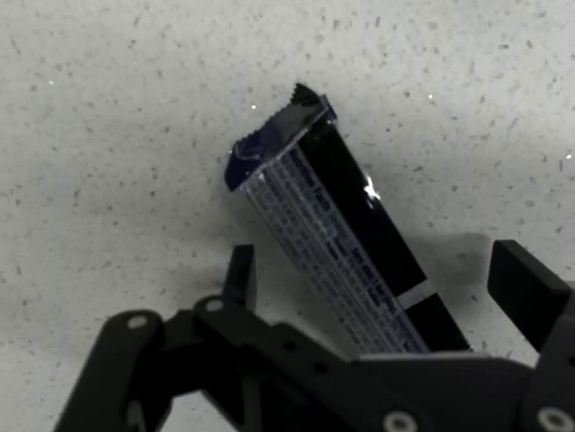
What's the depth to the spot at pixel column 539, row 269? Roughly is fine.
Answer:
approx. 131 mm
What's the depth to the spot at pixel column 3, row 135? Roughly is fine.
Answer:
approx. 165 mm
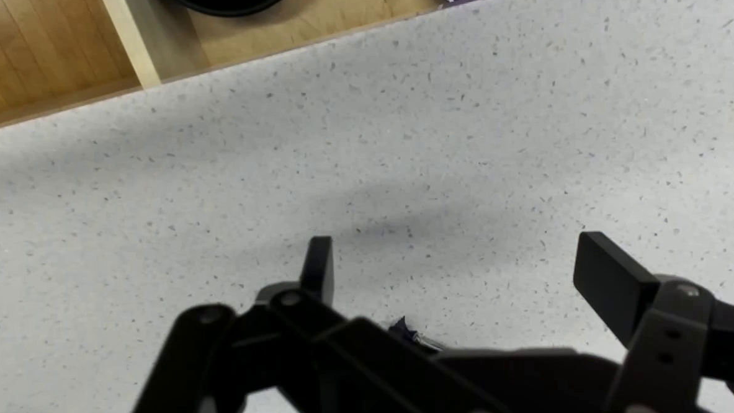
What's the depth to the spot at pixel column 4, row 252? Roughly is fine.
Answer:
approx. 262 mm
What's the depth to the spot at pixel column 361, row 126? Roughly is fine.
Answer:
approx. 228 mm
